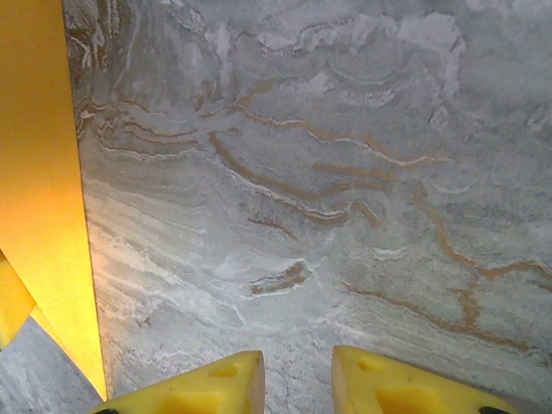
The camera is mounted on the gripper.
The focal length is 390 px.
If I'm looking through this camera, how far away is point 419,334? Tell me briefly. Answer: Its depth is about 90 mm.
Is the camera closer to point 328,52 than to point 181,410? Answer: no
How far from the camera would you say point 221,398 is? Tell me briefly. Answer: Estimated at 69 mm.
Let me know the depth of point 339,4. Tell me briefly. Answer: Depth: 92 mm.
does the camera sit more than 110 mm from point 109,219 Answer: yes
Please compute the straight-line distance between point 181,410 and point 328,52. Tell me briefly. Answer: Looks like 84 mm.
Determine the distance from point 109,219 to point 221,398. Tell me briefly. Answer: My estimate is 124 mm.
